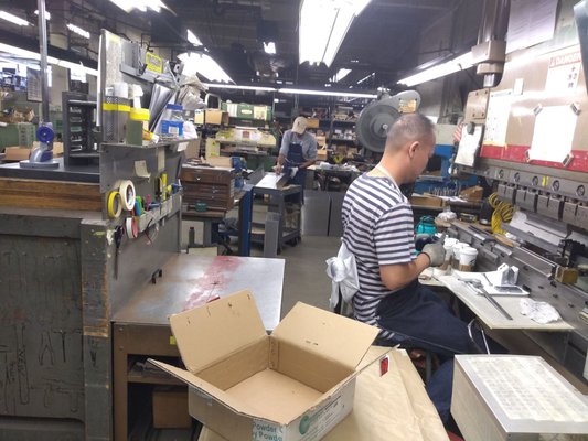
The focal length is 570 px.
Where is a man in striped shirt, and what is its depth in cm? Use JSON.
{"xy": [397, 255], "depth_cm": 219.0}
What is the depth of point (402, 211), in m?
2.202
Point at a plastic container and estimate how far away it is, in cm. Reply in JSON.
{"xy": [172, 121], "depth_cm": 232.9}
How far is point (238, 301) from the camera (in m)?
1.904
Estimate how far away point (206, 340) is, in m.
1.769
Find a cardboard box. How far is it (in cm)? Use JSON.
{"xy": [170, 408], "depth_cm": 210.3}
